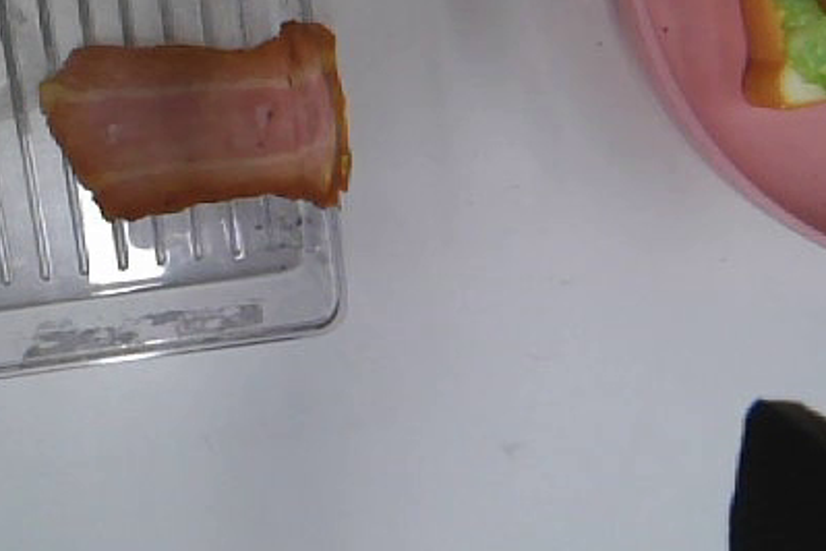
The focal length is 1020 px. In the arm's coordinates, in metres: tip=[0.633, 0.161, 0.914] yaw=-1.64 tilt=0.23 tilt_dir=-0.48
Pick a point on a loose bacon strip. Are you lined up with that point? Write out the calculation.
Loose bacon strip: at (199, 129)
Spot straight below the gripper: (279, 220)
Offset right in the picture ≈ -0.024 m
Offset up in the picture ≈ 0.027 m
Picture right, in the arm's axes = (cos(yaw), sin(yaw)) = (cos(-1.64), sin(-1.64)) = (-0.069, -0.998)
Picture up, in the arm's axes = (-sin(yaw), cos(yaw)) = (0.998, -0.069)
Move = offset right · picture right + offset up · picture up = -0.024 · (-0.069, -0.998) + 0.027 · (0.998, -0.069) = (0.029, 0.022) m
Target = tip + move = (0.633, 0.161) + (0.029, 0.022) = (0.662, 0.183) m
Distance to move = √(0.029² + 0.022²) = 0.036 m
Lined up (within 0.02 m)? 0.036 ≥ 0.02, so no
